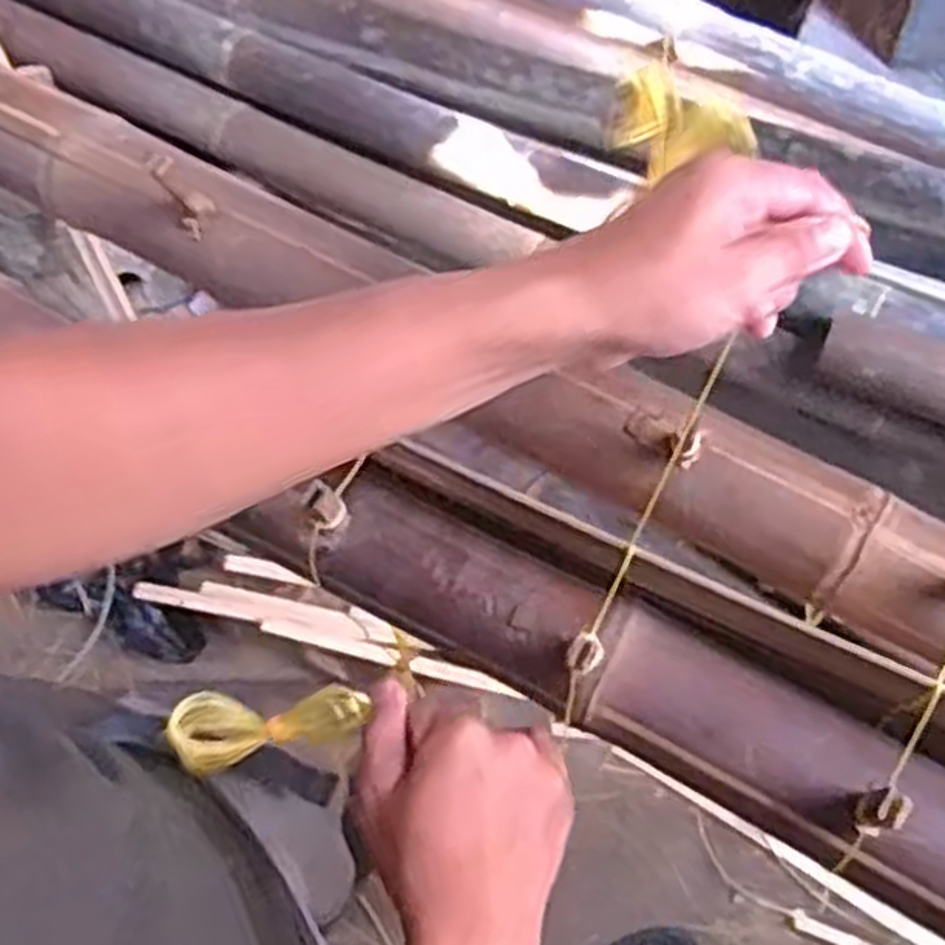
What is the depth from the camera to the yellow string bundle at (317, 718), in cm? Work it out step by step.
Edge pixels: (171, 748), (366, 693)
Real size parallel to the image plane: about 9.9 cm
Size in the image = sqrt((366 - 171)^2 + (748 - 693)^2) = 203 px
Focal length: about 1070 px
Distance from the camera = focal length * real size / size in the image = 1070 * 9.9 / 203 = 52.2 cm
